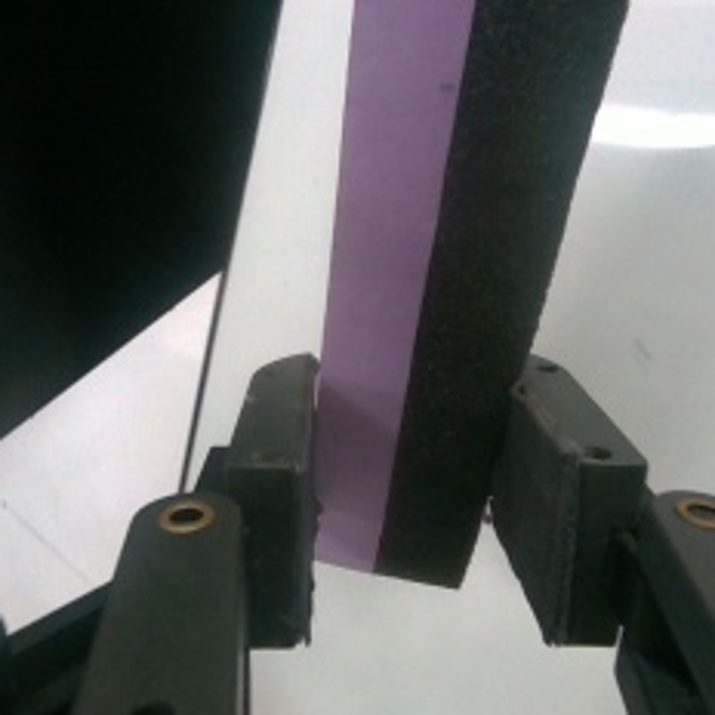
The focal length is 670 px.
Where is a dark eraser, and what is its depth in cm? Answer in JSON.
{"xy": [543, 44], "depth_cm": 7.4}
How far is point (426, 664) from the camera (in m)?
0.196
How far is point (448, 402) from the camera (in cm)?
9.4
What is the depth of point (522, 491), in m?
0.089
